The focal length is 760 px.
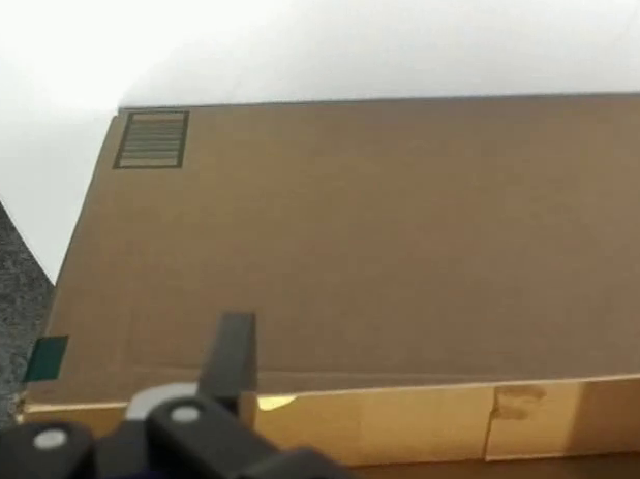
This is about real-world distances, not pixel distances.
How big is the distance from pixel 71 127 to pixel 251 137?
0.421 ft

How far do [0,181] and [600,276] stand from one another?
39.7 centimetres

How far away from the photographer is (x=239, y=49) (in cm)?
48.5

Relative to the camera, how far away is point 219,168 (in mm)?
446

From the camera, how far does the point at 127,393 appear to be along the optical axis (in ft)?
0.98

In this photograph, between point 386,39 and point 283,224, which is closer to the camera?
point 283,224

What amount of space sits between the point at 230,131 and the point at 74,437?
38.8 cm

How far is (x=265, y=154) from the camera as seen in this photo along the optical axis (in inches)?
18.09

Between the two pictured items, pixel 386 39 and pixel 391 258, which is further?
pixel 386 39

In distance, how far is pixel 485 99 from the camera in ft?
1.71

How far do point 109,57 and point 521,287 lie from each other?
296 millimetres

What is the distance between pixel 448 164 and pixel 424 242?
0.272 ft

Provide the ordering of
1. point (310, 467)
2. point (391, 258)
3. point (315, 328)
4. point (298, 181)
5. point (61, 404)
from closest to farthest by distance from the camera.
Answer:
1. point (310, 467)
2. point (61, 404)
3. point (315, 328)
4. point (391, 258)
5. point (298, 181)

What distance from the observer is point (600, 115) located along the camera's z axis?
19.81 inches

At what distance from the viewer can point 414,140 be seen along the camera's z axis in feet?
1.56

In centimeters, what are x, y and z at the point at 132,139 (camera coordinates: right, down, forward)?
(-11.8, -6.3, 47.7)

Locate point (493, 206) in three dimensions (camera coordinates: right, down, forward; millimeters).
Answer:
(95, -18, 413)

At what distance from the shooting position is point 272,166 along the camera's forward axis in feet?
1.47

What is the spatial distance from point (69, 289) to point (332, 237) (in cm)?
13.0

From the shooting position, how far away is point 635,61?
512 mm

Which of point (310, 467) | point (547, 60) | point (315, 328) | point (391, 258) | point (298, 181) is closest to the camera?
point (310, 467)

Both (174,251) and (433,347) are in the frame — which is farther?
(174,251)

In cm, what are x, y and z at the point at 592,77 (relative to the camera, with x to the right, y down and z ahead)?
(18.6, -11.1, 51.7)
